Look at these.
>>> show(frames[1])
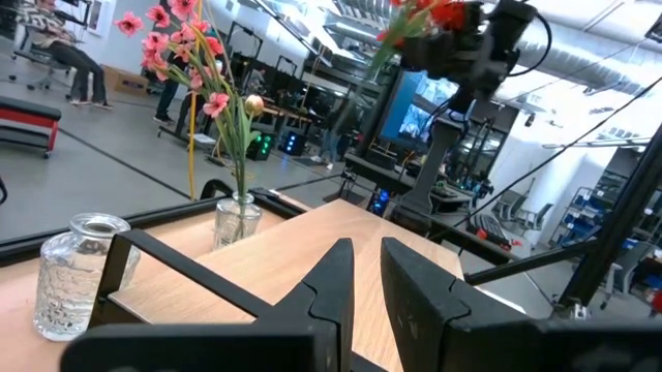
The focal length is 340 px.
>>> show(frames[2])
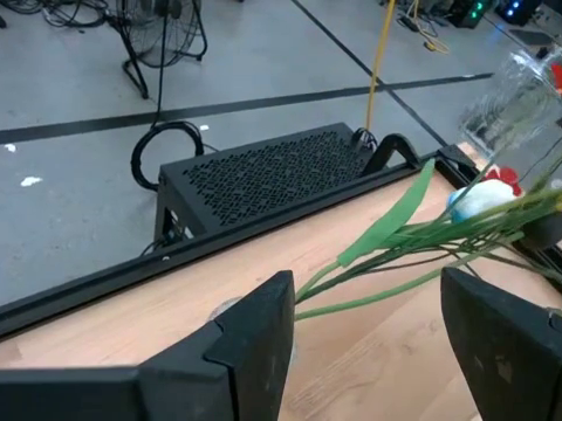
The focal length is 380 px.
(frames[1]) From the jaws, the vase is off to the left as seen in the photo.
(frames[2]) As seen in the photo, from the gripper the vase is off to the right.
